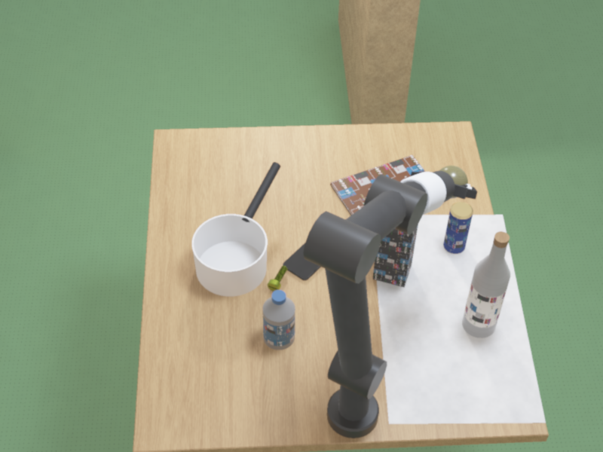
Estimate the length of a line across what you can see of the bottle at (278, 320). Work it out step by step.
True size: about 6.7 cm
Opposite edges: (263, 320), (295, 320)
Size in the image = 295 - 263 = 32 px
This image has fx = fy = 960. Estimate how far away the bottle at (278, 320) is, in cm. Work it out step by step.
Depth = focal length * true size / size in the image = 960 * 6.7 / 32 = 201.0 cm
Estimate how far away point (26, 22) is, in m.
4.220
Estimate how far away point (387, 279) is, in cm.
222.6
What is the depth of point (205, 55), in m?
4.090
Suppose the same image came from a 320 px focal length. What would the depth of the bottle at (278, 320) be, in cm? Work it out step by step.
Depth = focal length * true size / size in the image = 320 * 6.7 / 32 = 67.0 cm
